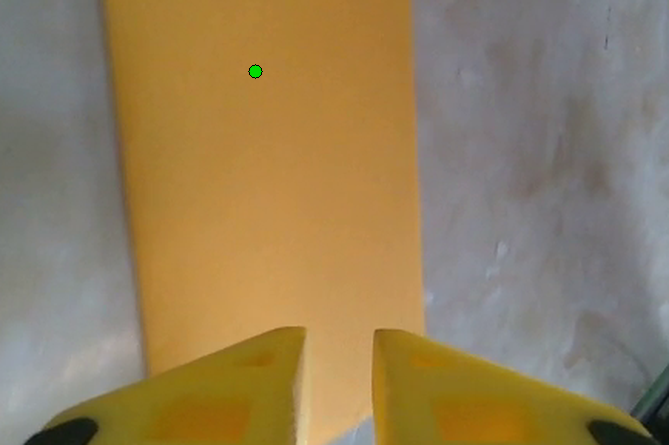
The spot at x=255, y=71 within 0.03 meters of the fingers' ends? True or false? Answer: False.
